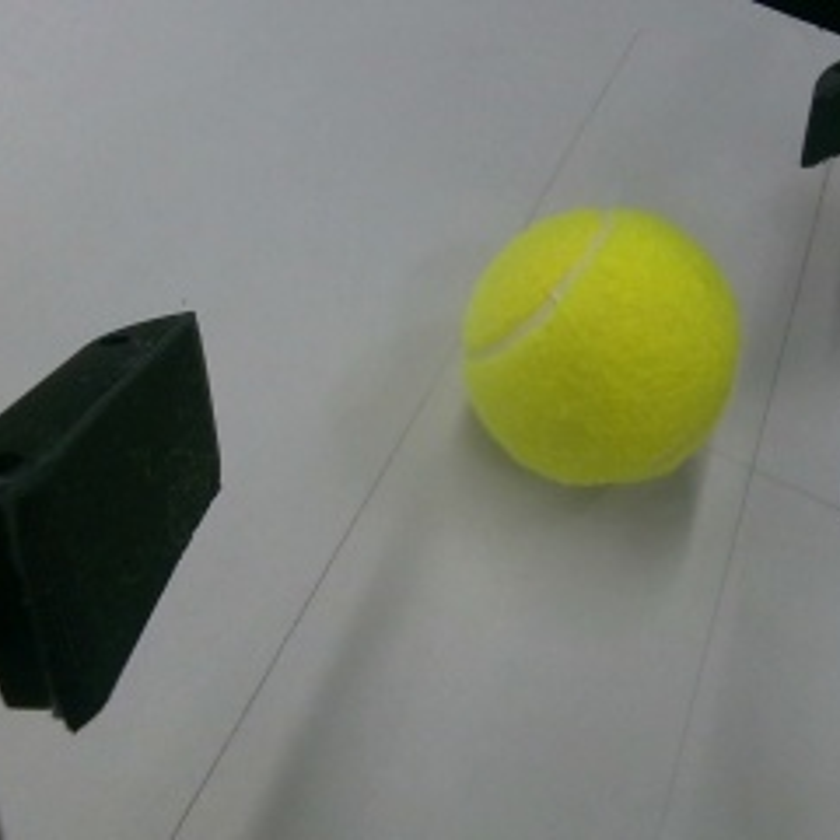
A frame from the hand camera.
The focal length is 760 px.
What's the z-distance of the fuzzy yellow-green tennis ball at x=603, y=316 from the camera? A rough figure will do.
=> It's roughly 0.16 meters from the lens.
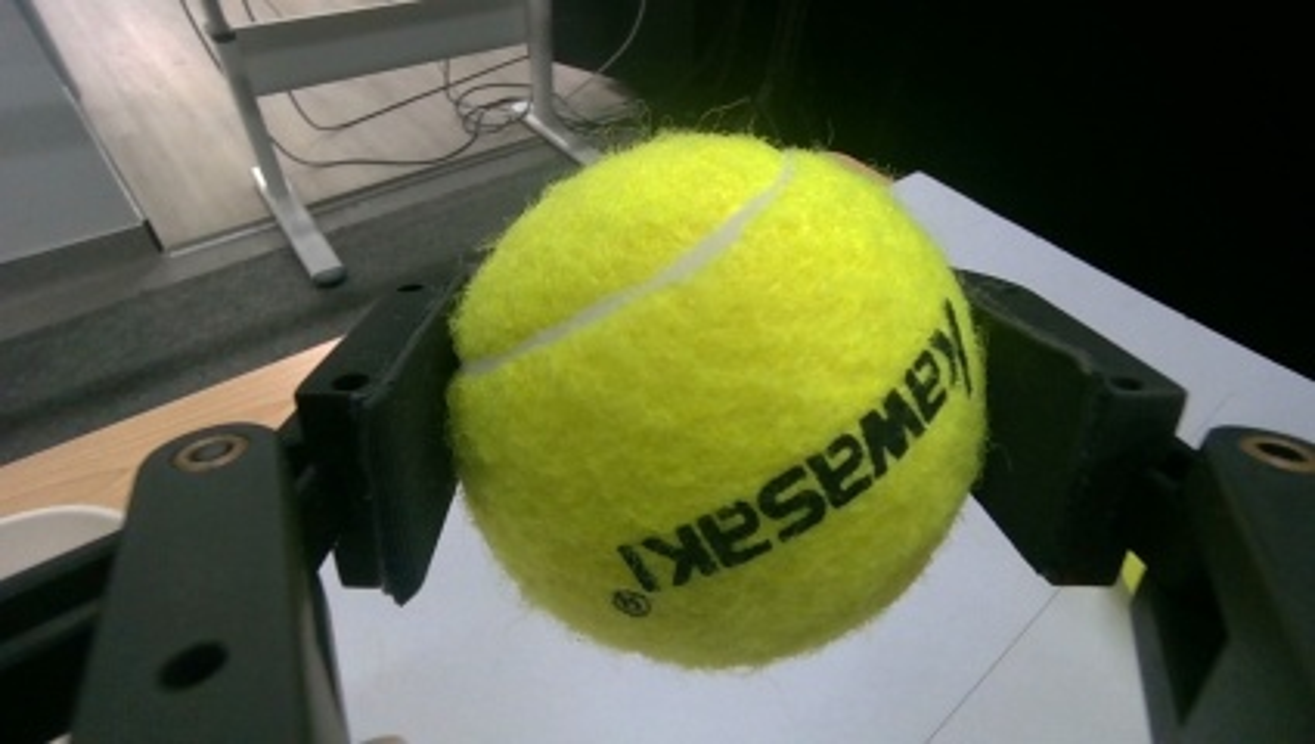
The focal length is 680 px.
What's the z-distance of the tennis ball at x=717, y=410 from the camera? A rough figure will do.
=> It's roughly 0.07 meters from the lens.
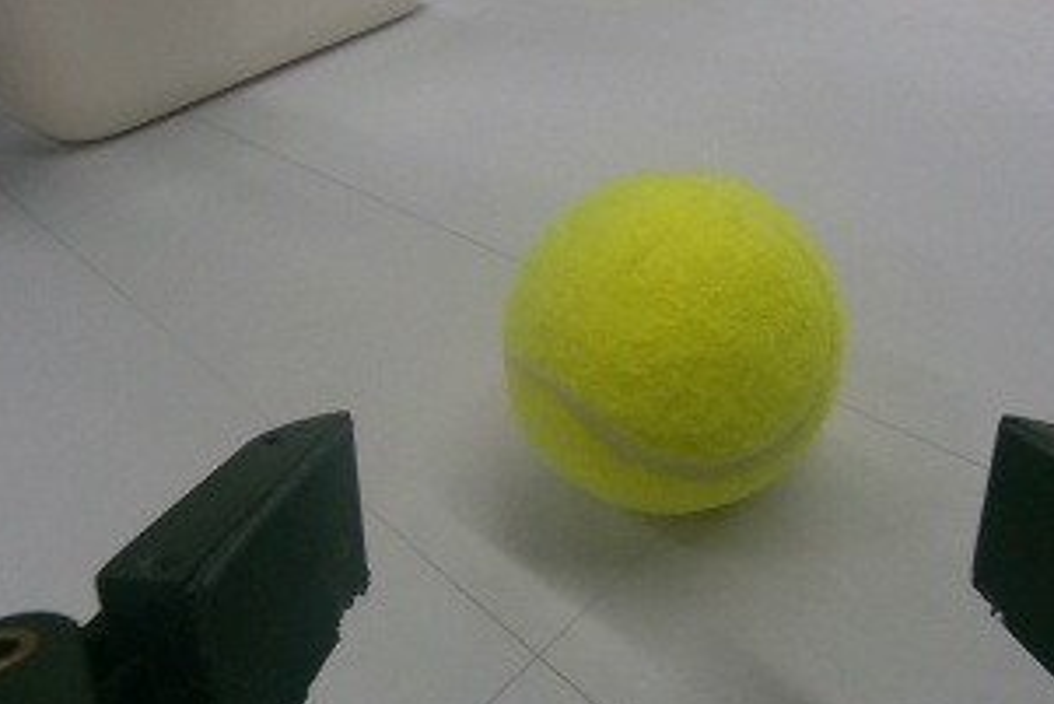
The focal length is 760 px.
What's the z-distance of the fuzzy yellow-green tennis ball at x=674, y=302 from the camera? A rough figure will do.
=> It's roughly 0.12 meters from the lens.
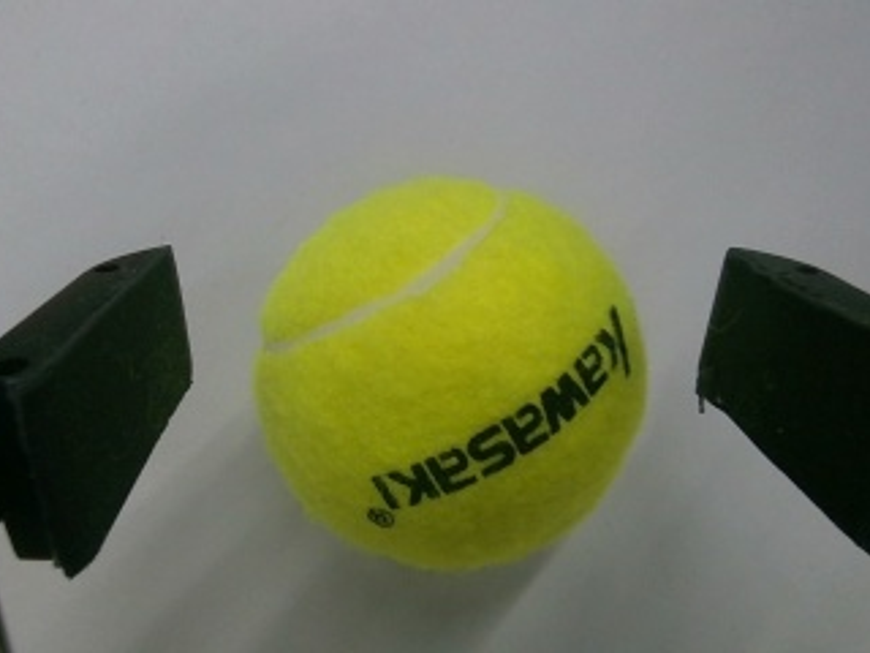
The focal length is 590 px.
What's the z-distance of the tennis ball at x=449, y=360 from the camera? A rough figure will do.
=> It's roughly 0.07 meters from the lens.
